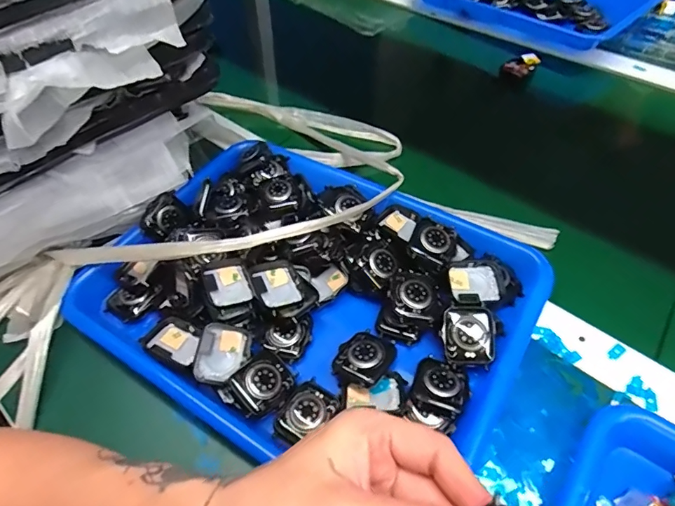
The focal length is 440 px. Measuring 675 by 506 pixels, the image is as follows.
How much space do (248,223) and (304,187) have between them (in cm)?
6.3

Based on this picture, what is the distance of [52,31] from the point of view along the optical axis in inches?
11.23

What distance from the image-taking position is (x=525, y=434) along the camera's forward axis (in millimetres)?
302

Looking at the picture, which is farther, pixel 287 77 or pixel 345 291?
pixel 287 77

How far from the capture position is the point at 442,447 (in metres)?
0.208

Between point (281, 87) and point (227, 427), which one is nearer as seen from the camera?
point (227, 427)

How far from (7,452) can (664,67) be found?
0.784 metres

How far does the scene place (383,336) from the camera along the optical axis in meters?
0.345

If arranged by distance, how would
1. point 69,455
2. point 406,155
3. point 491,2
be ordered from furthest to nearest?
point 491,2, point 406,155, point 69,455

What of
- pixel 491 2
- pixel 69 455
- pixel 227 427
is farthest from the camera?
pixel 491 2

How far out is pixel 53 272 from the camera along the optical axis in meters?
0.376

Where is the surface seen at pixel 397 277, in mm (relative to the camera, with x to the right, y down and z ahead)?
(47, 19, 349)

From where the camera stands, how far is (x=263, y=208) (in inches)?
15.96

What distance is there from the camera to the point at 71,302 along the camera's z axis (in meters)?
0.352

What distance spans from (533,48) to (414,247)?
46.3 centimetres

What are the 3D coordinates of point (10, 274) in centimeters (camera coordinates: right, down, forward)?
(-28.4, 1.9, 38.5)

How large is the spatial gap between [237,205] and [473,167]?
68.4 cm

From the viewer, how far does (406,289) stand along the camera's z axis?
0.342m

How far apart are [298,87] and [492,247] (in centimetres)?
93.9

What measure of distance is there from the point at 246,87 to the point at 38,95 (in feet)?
1.552

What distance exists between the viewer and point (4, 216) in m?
0.331

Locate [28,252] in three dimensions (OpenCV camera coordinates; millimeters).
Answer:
(-262, 0, 375)

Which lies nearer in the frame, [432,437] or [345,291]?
[432,437]
